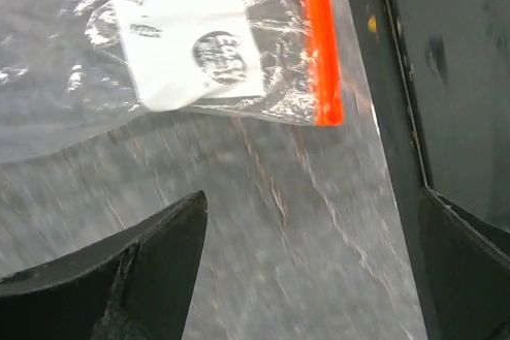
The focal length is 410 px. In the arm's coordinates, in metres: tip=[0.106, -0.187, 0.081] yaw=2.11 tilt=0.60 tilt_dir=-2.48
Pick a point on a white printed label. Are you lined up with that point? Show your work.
White printed label: at (189, 47)
Where the gripper would land, going straight down: (324, 145)
Gap right in the picture ≈ -0.058 m
Gap up in the picture ≈ 0.053 m
Picture right, in the arm's axes = (cos(yaw), sin(yaw)) = (cos(2.11), sin(2.11)) = (-0.513, 0.858)
Picture up, in the arm's axes = (-sin(yaw), cos(yaw)) = (-0.858, -0.513)
Move = gap right · picture right + gap up · picture up = -0.058 · (-0.513, 0.858) + 0.053 · (-0.858, -0.513) = (-0.016, -0.077) m
Target = tip + move = (0.106, -0.187) + (-0.016, -0.077) = (0.090, -0.264) m
Distance to move = √((-0.016)² + (-0.077)²) = 0.079 m
Lined up (within 0.02 m)? 0.079 ≥ 0.02, so no
